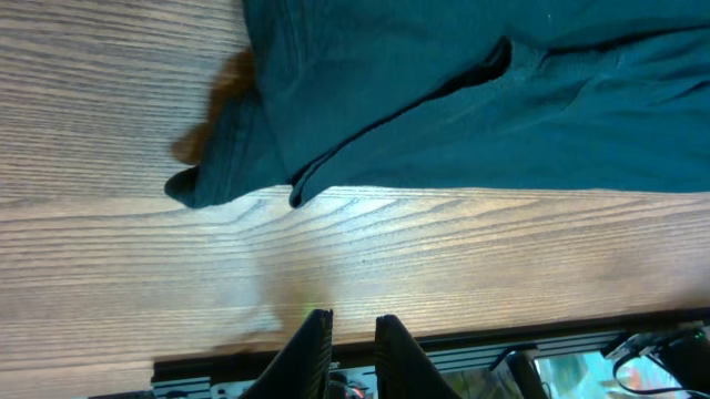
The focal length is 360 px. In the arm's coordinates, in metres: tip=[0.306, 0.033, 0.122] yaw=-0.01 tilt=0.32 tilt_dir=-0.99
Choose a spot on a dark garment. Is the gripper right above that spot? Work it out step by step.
Dark garment: pixel (486, 93)
Where the gripper would land: (313, 112)
Gap right in the picture ~ 0.097 m
Gap up in the picture ~ 0.002 m
Picture right, in the arm's axes = (cos(yaw), sin(yaw)) = (cos(-0.01), sin(-0.01)) = (1.000, -0.010)
Picture up, in the arm's axes = (-sin(yaw), cos(yaw)) = (0.010, 1.000)
Move = gap right * picture right + gap up * picture up = 0.097 * (1.000, -0.010) + 0.002 * (0.010, 1.000) = (0.097, 0.001) m
Goal = tip + move = (0.306, 0.033) + (0.097, 0.001) = (0.403, 0.034) m
Length of the move = sqrt(0.097**2 + 0.001**2) = 0.097 m
Lined up (within 0.02 m)? 0.097 >= 0.02, so no
